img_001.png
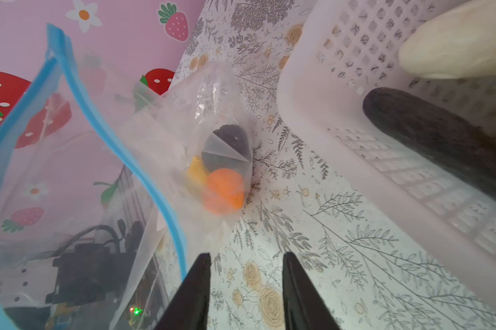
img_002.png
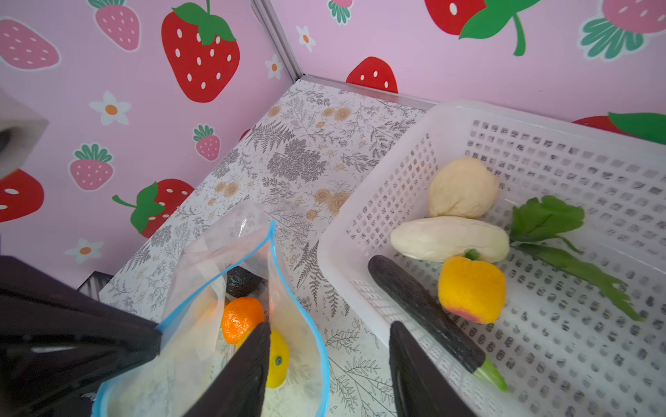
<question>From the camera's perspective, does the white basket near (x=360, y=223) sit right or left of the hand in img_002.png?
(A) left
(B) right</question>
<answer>B</answer>
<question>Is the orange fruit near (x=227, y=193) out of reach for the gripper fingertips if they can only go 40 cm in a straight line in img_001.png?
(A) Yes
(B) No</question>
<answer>B</answer>
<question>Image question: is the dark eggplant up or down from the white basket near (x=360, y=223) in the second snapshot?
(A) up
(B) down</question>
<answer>B</answer>
